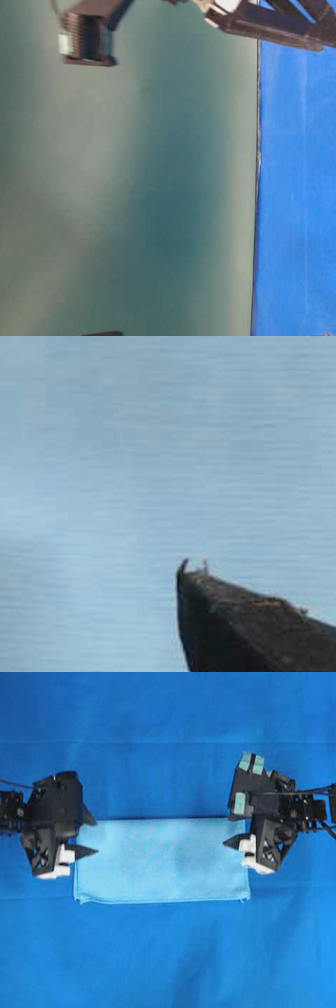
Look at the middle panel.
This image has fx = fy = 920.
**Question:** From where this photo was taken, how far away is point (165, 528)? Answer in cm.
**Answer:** The depth is 20.6cm.

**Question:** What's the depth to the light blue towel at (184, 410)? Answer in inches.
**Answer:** 8.3in or so.

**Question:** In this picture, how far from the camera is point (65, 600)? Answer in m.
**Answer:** Close to 0.199m.

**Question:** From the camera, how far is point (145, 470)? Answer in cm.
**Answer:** Looks like 20.8cm.

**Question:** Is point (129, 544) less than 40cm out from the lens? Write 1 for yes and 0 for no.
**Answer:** 1

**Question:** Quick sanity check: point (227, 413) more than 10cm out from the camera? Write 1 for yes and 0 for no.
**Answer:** 1

